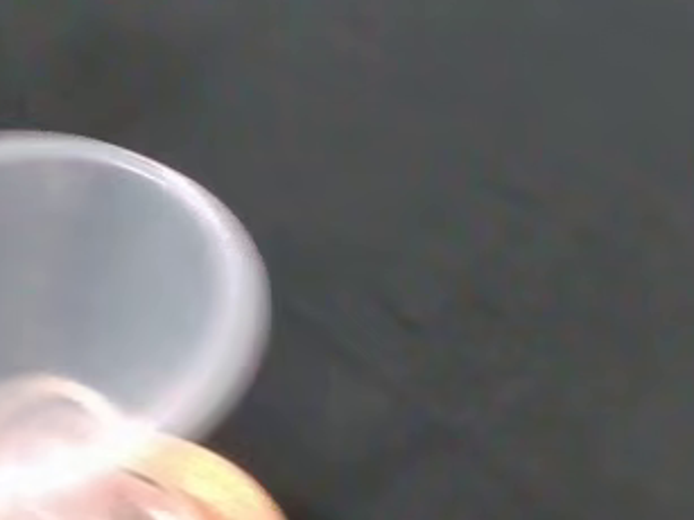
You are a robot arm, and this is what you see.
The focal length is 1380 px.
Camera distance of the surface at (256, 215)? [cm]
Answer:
36.7 centimeters.
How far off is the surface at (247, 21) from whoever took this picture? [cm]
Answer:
41.2 centimeters.
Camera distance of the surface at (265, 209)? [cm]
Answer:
36.8 centimeters.
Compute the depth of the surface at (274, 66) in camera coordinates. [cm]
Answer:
40.1 centimeters.
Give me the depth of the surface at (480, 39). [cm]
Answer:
40.6 centimeters.
